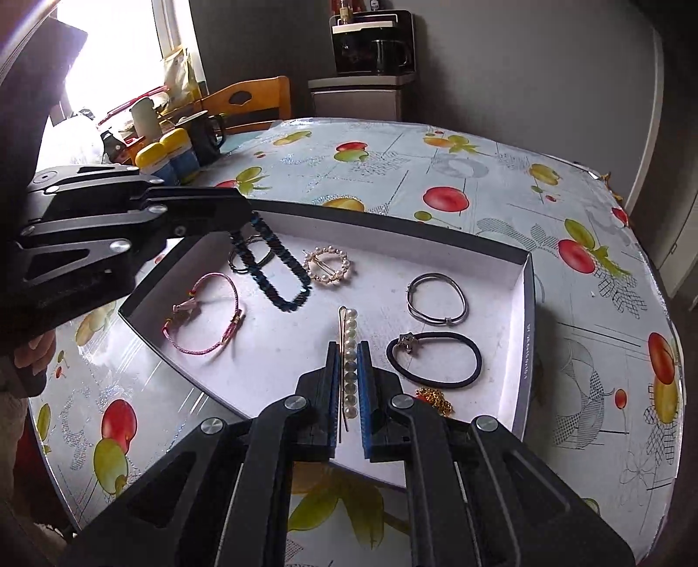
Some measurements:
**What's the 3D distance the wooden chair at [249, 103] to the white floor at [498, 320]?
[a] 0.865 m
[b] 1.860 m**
[a] 0.865 m

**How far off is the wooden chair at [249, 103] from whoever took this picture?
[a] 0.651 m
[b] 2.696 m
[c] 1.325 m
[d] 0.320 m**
[a] 0.651 m

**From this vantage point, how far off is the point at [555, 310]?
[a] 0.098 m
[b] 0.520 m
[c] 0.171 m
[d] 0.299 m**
[c] 0.171 m

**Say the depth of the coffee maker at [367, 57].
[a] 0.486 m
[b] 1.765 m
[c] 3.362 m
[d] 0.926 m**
[d] 0.926 m

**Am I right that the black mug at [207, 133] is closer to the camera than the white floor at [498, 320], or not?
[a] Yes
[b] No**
[b] No

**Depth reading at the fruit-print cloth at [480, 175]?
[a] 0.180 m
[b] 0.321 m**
[b] 0.321 m

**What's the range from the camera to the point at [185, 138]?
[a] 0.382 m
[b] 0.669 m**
[a] 0.382 m

